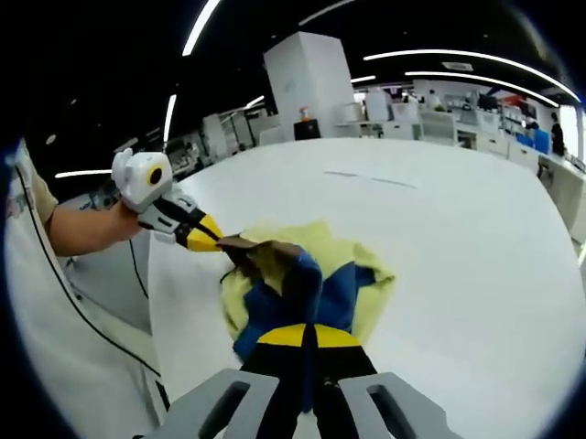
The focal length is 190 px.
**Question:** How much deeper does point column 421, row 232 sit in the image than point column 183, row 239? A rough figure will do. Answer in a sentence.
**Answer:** Point column 421, row 232 is 3 cm farther back.

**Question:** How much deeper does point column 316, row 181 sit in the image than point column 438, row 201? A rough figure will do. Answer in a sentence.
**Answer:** Point column 316, row 181 is 22 cm farther back.

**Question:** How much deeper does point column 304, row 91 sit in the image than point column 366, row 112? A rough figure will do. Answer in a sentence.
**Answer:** Point column 304, row 91 is 36 cm farther back.

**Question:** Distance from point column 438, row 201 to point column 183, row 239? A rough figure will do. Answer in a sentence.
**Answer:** It comes to 42 cm.

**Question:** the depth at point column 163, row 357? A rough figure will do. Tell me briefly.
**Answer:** 17 cm from the camera.

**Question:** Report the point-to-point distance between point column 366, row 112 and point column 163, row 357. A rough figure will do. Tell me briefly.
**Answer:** Approximately 287 cm.

